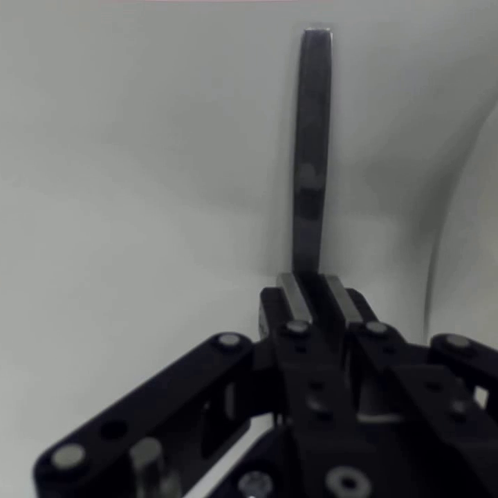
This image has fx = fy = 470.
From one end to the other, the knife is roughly 8 centimetres.
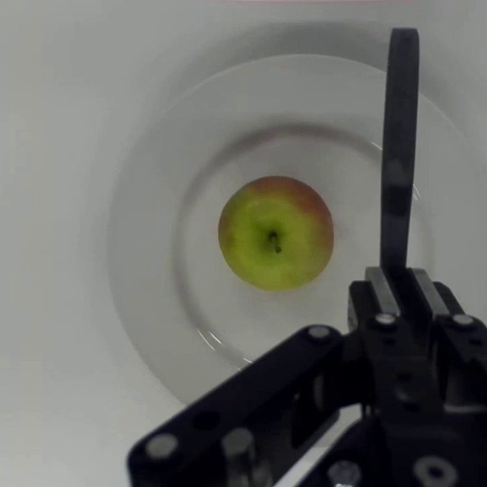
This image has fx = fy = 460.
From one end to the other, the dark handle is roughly 8 centimetres.
